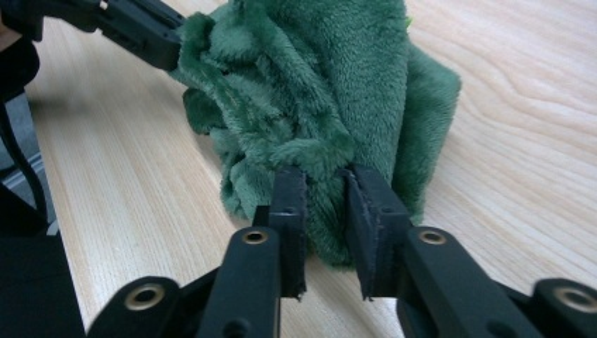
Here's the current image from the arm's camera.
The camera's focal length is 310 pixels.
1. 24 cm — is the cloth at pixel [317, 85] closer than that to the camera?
Yes.
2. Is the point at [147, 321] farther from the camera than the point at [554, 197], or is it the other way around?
The point at [554, 197].
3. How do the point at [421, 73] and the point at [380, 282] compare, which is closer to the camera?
The point at [380, 282].
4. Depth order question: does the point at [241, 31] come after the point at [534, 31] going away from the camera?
No.
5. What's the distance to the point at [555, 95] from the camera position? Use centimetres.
Around 16.2 cm.
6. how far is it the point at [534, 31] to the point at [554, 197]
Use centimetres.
Around 11.7 cm.
